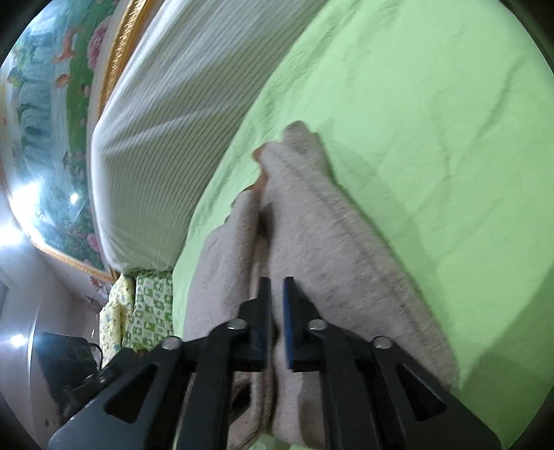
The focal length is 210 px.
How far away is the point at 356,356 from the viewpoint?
0.209ft

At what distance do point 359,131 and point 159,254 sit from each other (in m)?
0.671

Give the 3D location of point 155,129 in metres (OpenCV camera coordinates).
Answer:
(-0.227, -0.191, 0.327)

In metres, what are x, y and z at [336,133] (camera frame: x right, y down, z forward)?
(0.048, -0.076, 0.152)

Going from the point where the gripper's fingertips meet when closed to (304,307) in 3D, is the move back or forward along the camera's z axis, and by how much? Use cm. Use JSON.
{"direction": "back", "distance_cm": 3.7}

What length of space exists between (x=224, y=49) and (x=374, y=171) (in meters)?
0.315

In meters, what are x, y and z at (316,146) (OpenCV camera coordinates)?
(0.033, -0.068, 0.162)

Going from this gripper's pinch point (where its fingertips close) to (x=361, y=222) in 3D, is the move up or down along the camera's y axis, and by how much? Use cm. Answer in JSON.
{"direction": "up", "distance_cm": 4.0}

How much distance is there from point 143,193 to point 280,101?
1.205ft

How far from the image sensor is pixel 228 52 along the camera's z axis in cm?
24.5

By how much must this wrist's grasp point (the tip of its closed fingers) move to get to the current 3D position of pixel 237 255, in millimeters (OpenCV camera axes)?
(-28, -18, 21)

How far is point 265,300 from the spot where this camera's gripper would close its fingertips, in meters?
0.031

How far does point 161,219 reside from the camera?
1.636 ft

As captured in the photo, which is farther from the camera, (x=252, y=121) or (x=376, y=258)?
(x=252, y=121)

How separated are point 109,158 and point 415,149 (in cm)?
52.5

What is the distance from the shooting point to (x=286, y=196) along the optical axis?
140 mm

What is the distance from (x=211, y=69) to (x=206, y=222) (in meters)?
0.310

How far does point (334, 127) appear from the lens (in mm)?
154

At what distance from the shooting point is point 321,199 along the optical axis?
117mm

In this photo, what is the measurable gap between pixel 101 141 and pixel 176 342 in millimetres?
493

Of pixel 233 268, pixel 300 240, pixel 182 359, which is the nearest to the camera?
pixel 182 359

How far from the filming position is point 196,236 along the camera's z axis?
0.489m

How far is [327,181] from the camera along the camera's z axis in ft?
0.404

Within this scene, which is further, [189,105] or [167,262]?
[167,262]

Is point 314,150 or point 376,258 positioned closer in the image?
point 376,258

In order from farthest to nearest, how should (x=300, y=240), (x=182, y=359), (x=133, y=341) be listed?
(x=133, y=341) > (x=300, y=240) > (x=182, y=359)

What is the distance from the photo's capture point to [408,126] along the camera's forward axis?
0.091 metres
